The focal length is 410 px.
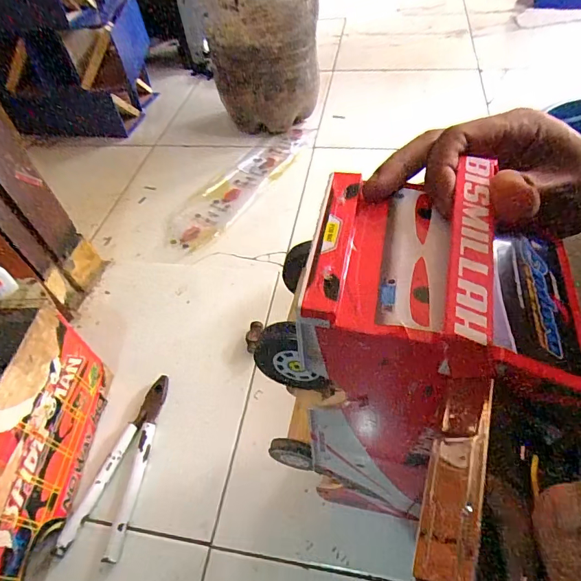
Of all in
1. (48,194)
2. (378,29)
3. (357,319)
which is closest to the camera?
(357,319)

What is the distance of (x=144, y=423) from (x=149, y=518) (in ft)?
0.358

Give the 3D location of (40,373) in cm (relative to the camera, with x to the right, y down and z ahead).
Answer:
(-26.9, 9.0, 44.3)

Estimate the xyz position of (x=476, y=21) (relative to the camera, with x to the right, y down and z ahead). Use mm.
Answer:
(576, -834, 1278)

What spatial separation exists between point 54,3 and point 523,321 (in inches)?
37.35

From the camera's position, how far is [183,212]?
0.820 metres

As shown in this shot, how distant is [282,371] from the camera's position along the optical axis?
0.249m

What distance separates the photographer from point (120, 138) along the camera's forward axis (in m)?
0.998

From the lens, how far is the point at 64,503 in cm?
47.3

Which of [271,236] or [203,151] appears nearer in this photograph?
[271,236]

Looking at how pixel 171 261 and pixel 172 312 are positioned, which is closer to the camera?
pixel 172 312

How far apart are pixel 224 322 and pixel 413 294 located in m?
0.471

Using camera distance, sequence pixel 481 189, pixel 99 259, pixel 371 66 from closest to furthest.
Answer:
pixel 481 189 → pixel 99 259 → pixel 371 66

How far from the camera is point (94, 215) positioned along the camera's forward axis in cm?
84.0

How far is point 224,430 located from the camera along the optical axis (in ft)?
1.734

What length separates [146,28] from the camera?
110.7 cm

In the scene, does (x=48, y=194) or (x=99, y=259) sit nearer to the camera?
(x=48, y=194)

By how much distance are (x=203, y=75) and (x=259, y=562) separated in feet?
3.814

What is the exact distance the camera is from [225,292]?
26.29 inches

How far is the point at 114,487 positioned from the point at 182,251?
40.0 centimetres

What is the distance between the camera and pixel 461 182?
21.1 centimetres

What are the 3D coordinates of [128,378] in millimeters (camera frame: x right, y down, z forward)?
(-229, 125, 582)
